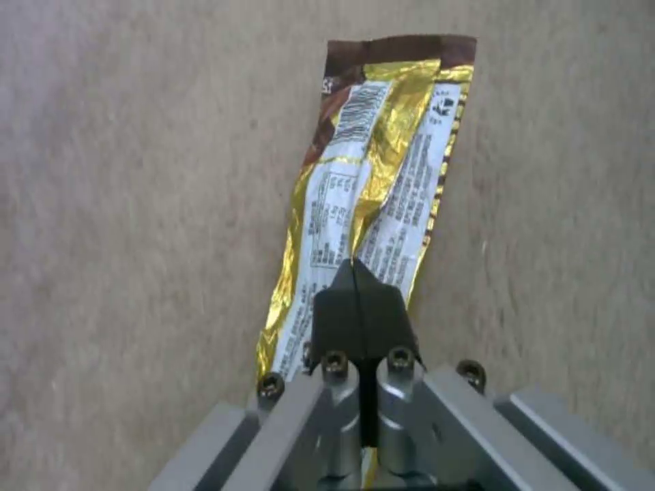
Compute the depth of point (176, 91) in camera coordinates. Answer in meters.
That's 0.228 meters.
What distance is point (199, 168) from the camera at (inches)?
Depth: 8.0 inches.
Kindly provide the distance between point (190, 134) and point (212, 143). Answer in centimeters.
I'd say 1.7 centimeters.
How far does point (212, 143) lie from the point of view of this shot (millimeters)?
I'd estimate 210 millimeters.
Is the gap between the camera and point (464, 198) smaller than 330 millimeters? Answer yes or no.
Yes.
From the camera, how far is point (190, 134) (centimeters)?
Roughly 21.3 centimeters.
